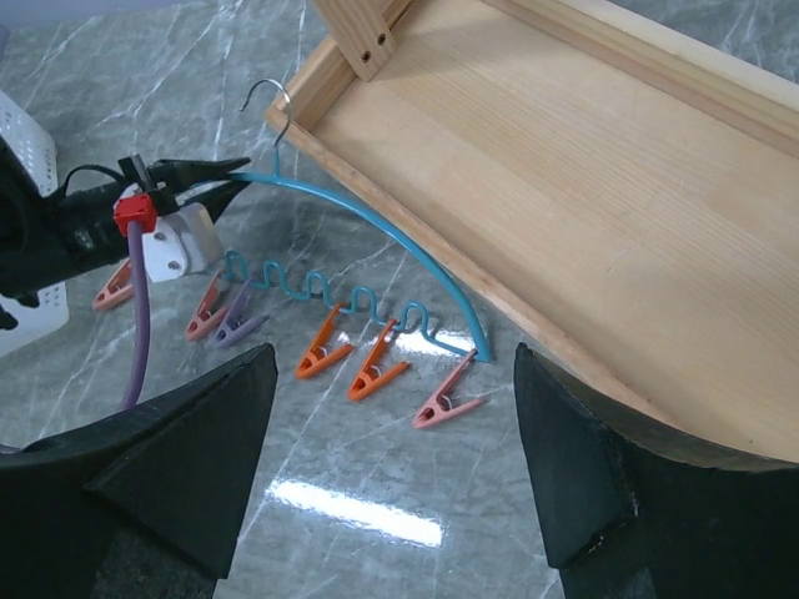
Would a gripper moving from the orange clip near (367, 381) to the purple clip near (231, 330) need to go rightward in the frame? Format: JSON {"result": "no"}
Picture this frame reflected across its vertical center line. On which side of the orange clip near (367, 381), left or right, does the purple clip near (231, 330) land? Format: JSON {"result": "right"}
